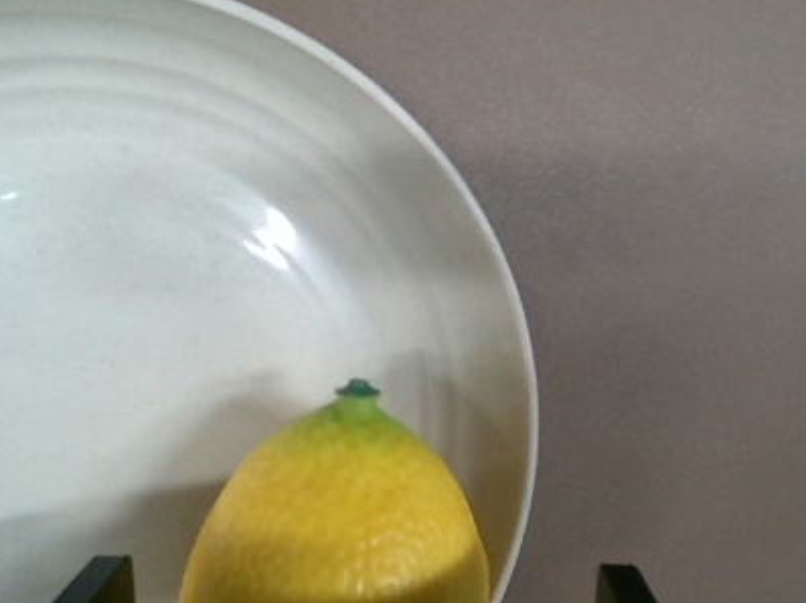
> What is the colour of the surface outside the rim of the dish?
The surface is a muted greyish brown.
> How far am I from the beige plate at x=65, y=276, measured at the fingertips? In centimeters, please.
approx. 9.4 cm
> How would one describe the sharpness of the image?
The image is somewhat soft and lacks fine detail.
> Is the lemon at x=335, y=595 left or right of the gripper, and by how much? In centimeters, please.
left 0.4 cm
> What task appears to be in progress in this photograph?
Picking or placing fruit
